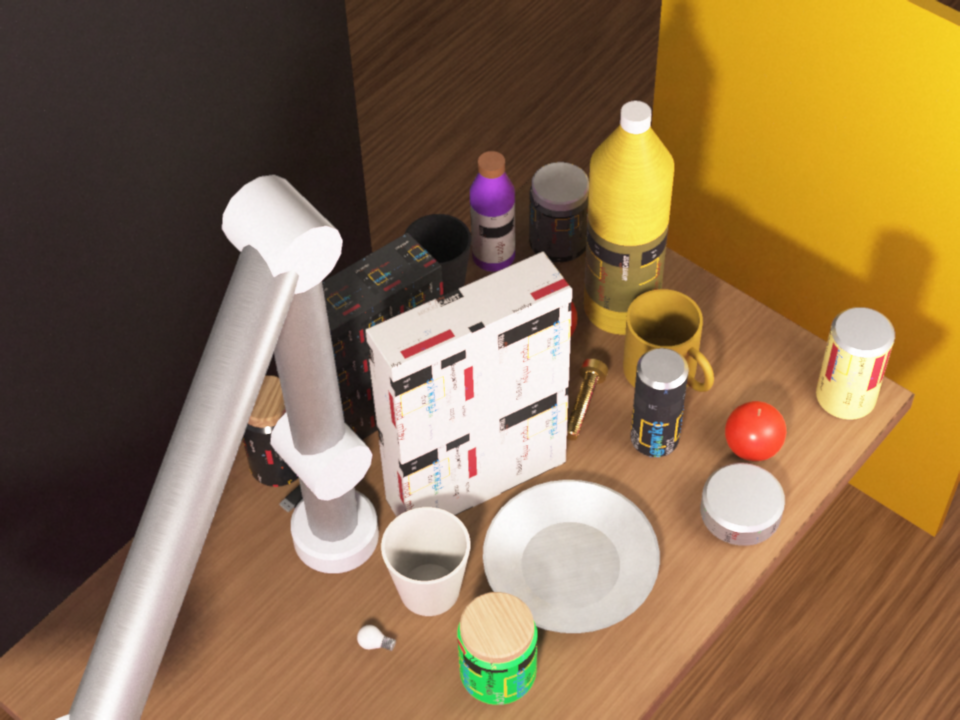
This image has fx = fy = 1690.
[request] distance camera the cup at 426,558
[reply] approx. 5.7 ft
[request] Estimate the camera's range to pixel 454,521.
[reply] approx. 5.5 ft
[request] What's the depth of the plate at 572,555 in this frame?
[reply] approx. 5.7 ft
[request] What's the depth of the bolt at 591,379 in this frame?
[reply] approx. 6.1 ft
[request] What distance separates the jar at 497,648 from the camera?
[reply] approx. 5.2 ft
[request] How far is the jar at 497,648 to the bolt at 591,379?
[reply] approx. 1.3 ft
